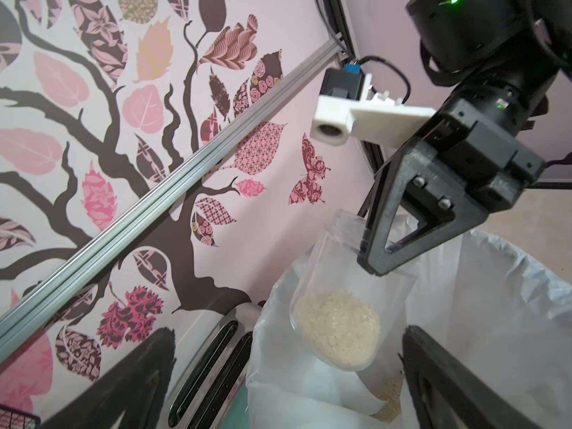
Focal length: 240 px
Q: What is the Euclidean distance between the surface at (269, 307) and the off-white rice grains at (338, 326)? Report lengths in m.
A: 0.113 m
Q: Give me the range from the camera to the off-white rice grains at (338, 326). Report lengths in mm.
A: 182 mm
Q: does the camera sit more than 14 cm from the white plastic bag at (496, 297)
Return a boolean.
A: true
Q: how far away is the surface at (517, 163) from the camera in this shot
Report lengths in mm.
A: 134 mm
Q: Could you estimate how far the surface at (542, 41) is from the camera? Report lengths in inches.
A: 5.7 in
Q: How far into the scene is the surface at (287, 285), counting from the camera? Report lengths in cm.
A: 29.7 cm
